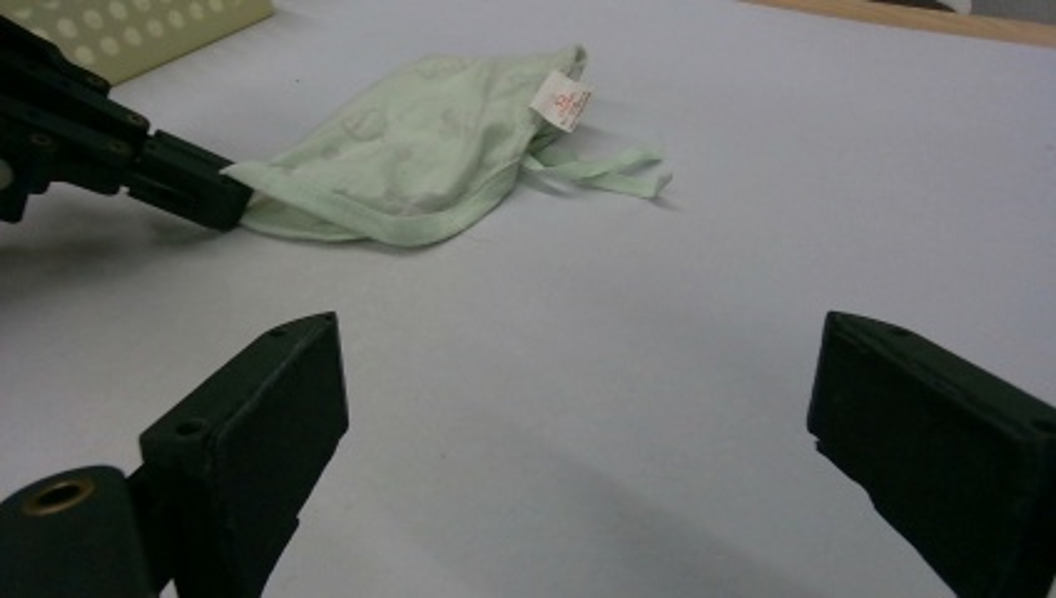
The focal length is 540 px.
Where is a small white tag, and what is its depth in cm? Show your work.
Position in the image: (561, 95)
Opposite edges: (541, 89), (581, 111)
Apparent span = √((581 − 541)² + (111 − 89)²) = 46 px
Physical span ≈ 2.0 cm
Depth = focal length × physical span / apparent span = 540 × 2.0 / 46 = 23.5 cm
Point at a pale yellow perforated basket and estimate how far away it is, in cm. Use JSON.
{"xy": [118, 36], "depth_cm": 32.8}
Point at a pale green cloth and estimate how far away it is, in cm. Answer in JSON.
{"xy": [404, 168], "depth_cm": 23.5}
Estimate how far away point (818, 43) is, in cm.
31.2
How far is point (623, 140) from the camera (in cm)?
25.9
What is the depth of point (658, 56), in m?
0.315
